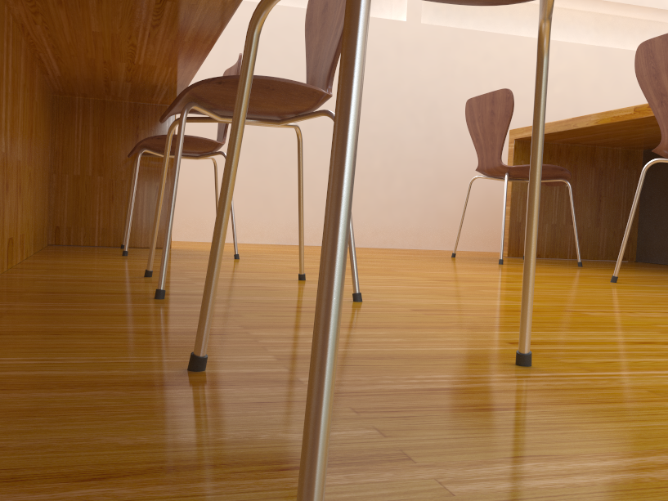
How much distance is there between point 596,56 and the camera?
4.21 m

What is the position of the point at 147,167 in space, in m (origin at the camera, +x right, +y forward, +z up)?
(-0.72, 2.77, 0.32)

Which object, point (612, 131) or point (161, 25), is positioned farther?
point (612, 131)

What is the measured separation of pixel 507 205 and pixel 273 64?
4.45 feet

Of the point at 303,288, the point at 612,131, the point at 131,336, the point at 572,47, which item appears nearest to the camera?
the point at 131,336

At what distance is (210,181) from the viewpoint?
11.8ft

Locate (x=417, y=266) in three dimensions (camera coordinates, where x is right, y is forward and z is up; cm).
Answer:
(29, 249, -5)

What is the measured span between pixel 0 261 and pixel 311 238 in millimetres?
2337

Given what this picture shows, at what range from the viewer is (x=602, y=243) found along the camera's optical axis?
361 cm

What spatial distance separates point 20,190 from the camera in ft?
5.90

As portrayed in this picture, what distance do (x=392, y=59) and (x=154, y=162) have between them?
162 cm

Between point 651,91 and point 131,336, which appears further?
point 651,91

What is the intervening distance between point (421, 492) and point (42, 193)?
2258 millimetres

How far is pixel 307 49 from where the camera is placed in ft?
5.34

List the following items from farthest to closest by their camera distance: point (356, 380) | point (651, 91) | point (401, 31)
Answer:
1. point (401, 31)
2. point (651, 91)
3. point (356, 380)

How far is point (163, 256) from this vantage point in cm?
124

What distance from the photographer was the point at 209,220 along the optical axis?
142 inches

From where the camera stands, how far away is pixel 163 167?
62.1 inches

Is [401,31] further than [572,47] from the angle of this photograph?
No

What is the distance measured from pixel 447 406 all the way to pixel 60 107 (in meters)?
2.43

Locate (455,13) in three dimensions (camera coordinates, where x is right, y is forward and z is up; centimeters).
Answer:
(70, 417, 136)

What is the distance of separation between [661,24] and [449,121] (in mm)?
1711

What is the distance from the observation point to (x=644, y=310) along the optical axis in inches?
55.9
